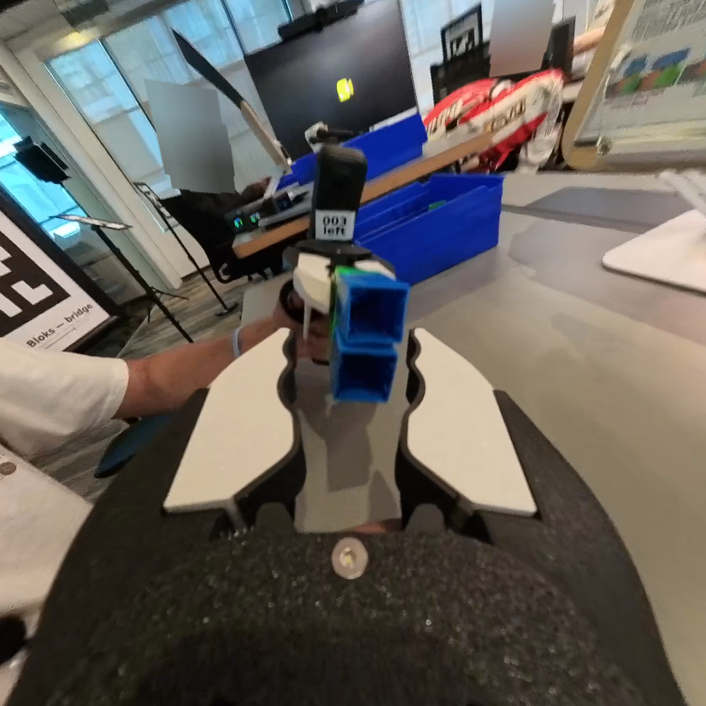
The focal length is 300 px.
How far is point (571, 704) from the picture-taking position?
0.119 feet

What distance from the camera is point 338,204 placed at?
28.1 cm

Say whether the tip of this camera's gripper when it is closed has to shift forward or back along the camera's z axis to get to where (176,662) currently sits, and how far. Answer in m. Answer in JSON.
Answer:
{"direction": "back", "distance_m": 0.105}

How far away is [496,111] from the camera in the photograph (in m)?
1.004

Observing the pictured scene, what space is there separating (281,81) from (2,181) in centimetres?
340.1

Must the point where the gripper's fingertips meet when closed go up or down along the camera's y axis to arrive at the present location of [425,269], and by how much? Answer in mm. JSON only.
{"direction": "up", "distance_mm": 122}

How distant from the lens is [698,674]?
0.127 m

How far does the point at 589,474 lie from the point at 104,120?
5.576m

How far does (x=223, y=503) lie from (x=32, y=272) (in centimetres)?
73.4

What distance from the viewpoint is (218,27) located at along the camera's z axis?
348.9cm

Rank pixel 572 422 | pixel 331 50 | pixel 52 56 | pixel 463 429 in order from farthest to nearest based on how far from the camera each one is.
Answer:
pixel 52 56 > pixel 331 50 > pixel 572 422 > pixel 463 429

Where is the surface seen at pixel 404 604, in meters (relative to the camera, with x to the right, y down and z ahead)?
(0.008, 0.038, 0.044)

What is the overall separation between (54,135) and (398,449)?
17.431 feet

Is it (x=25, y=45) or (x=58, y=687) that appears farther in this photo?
(x=25, y=45)

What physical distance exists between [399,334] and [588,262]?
361 mm

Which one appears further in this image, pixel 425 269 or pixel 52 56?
pixel 52 56

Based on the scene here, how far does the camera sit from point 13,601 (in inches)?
10.22

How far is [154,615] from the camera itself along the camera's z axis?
0.140ft

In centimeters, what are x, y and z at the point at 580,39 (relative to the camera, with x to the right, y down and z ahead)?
(171.4, -236.5, 223.3)

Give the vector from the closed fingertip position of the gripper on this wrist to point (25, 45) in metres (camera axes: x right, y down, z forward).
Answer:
(-3.423, -3.206, 2.950)

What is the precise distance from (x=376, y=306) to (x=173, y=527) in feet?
0.435

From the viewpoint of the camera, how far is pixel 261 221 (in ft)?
2.513

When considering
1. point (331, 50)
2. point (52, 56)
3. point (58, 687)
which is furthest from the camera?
point (52, 56)

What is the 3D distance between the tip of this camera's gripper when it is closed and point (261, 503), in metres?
0.091

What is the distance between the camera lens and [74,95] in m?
3.481

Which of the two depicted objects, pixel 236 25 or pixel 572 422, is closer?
pixel 572 422

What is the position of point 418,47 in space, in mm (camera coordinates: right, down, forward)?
(875, -4089, 3971)
